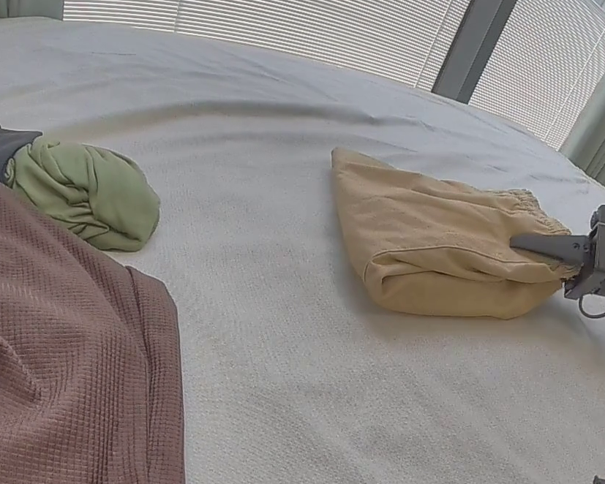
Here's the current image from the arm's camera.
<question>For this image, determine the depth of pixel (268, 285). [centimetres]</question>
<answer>About 28.3 cm from the camera.</answer>
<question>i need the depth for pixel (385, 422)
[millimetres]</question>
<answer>That's 205 mm.</answer>
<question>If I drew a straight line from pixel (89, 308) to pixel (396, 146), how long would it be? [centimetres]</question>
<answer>My estimate is 52.6 cm.</answer>
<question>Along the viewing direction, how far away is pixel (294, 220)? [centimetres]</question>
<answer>35.8 cm, roughly.</answer>
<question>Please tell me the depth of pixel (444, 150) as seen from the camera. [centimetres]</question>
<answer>Estimated at 67.6 cm.</answer>
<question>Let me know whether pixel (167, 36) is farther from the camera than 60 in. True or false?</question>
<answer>false</answer>
